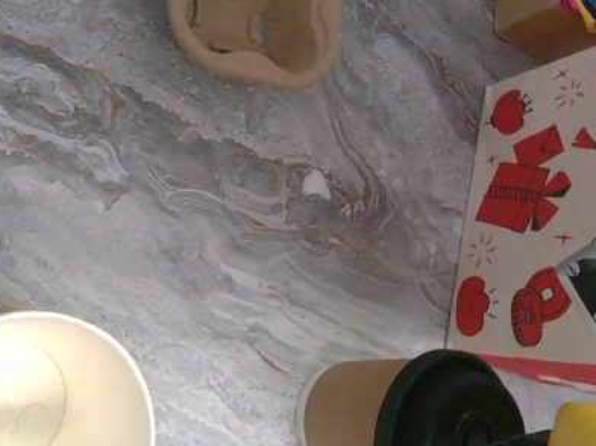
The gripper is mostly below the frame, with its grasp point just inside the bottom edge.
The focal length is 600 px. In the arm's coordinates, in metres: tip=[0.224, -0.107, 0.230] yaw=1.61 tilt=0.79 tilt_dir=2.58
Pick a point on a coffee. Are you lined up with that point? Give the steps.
Coffee: at (414, 436)
Where the gripper would land if lowered vertically: (26, 364)
Error right in the image ~ 0.150 m
Error up in the image ~ -0.032 m
Image right, in the arm's axes = (cos(yaw), sin(yaw)) = (cos(1.61), sin(1.61)) = (-0.039, 0.999)
Image up, in the arm's axes = (-sin(yaw), cos(yaw)) = (-0.999, -0.039)
Move = error right * image right + error up * image up = 0.150 * (-0.039, 0.999) + (-0.032) * (-0.999, -0.039) = (0.026, 0.151) m
New position = tip + move = (0.224, -0.107) + (0.026, 0.151) = (0.250, 0.044) m
Length of the move = sqrt(0.026**2 + 0.151**2) = 0.153 m
Lined up (within 0.02 m)? 0.153 >= 0.02, so no
